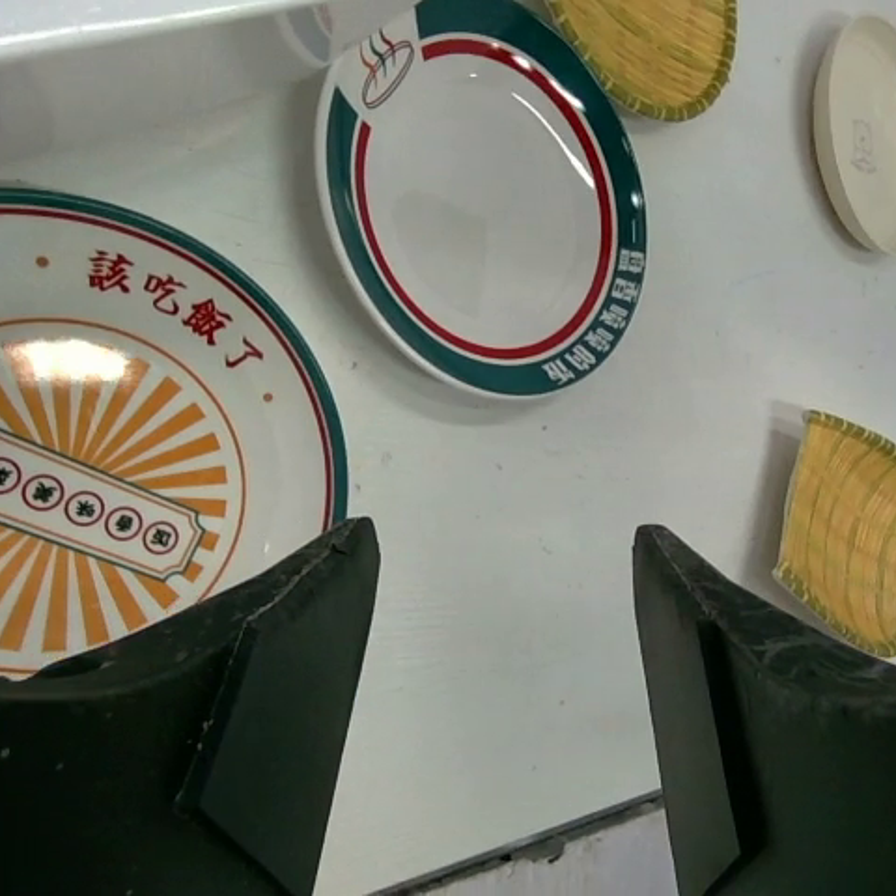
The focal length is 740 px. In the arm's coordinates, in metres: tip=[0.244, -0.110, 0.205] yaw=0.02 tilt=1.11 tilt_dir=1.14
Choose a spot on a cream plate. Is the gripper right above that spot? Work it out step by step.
Cream plate: pixel (124, 374)
Going straight down, the gripper lands at: (213, 517)
Gap right in the image ~ -0.033 m
Gap up in the image ~ 0.053 m
Image right, in the arm's axes = (cos(yaw), sin(yaw)) = (cos(0.02), sin(0.02)) = (1.000, 0.020)
Image up, in the arm's axes = (-sin(yaw), cos(yaw)) = (-0.020, 1.000)
Move = gap right * image right + gap up * image up = -0.033 * (1.000, 0.020) + 0.053 * (-0.020, 1.000) = (-0.034, 0.052) m
Target = tip + move = (0.244, -0.110) + (-0.034, 0.052) = (0.210, -0.058) m
Distance to move = sqrt((-0.034)**2 + 0.052**2) = 0.062 m
Lined up (within 0.02 m)? 0.062 >= 0.02, so no
